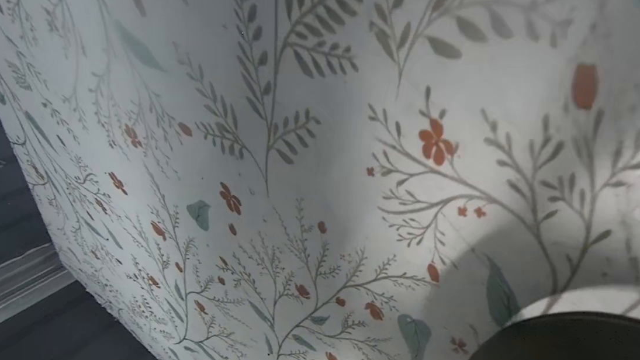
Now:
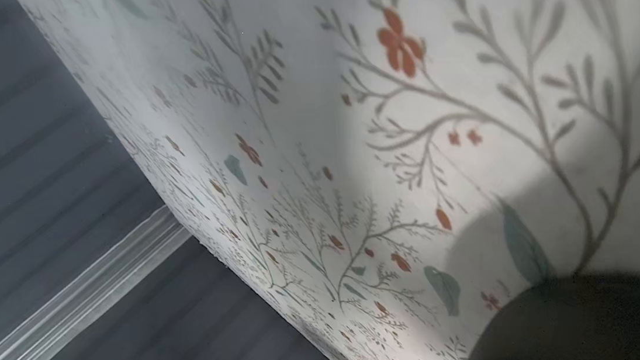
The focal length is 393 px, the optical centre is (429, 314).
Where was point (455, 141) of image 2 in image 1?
[462, 213]
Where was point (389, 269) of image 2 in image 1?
[358, 317]
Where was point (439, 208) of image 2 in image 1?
[432, 263]
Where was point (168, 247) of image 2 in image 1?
[37, 292]
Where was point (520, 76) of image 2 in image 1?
[525, 178]
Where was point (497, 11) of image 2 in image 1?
[518, 138]
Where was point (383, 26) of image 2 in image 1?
[426, 128]
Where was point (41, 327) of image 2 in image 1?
out of view
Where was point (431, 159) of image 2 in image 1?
[436, 224]
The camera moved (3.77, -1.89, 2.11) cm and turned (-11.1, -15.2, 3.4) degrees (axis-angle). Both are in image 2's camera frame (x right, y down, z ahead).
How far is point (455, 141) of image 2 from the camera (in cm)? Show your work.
In image 1: (462, 213)
Lens distortion: small, but non-square pixels can throw off triangulation
Depth by eye ~ 10.2 cm
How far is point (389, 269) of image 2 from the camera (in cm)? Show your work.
In image 1: (358, 317)
Lens distortion: small
Corrected for the turn = (358, 317) rotated by (11.1, 15.2, -3.4) degrees = (461, 241)
Disparity in x = 461 - 389 = 72 px
Pixels from centre = 461 - 429 = 32 px
Depth = (focal length * move right - pixels from centre * move ahead) / disparity = (393 * 3.77 - 32 * 2.11) / 72 = (1481.61 - 67.52) / 72 = 1414.09 / 72 = 19.6 cm
